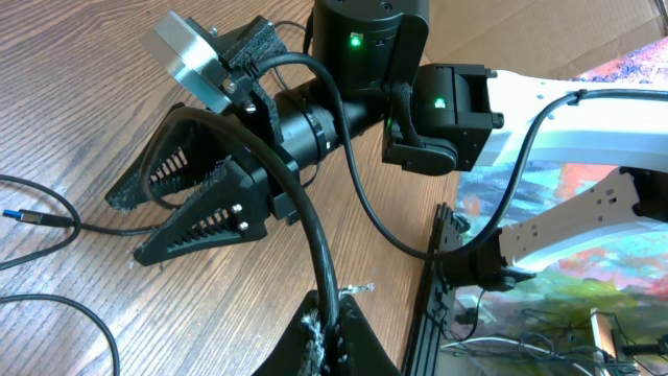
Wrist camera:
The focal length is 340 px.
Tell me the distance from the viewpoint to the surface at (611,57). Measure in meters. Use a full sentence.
In this image, the depth of the surface at (611,57) is roughly 0.790 m.

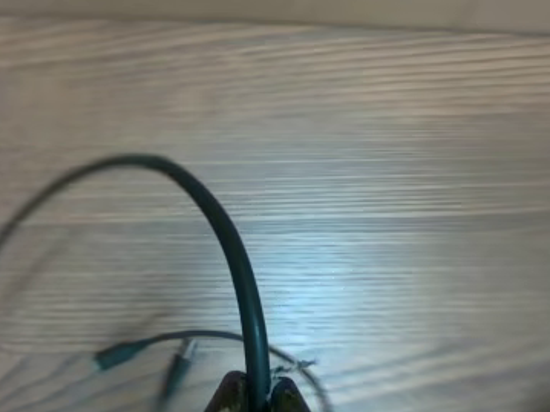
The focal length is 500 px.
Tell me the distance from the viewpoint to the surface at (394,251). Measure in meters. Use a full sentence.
In this image, the depth of the surface at (394,251) is roughly 0.372 m.

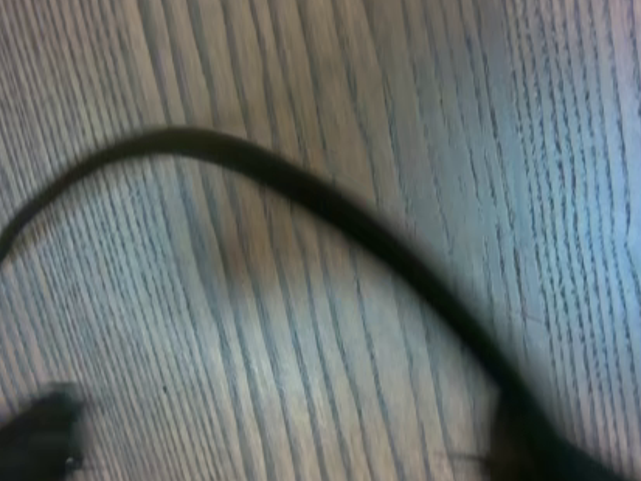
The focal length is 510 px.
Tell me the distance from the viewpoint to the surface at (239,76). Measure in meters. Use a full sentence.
In this image, the depth of the surface at (239,76) is roughly 0.161 m.

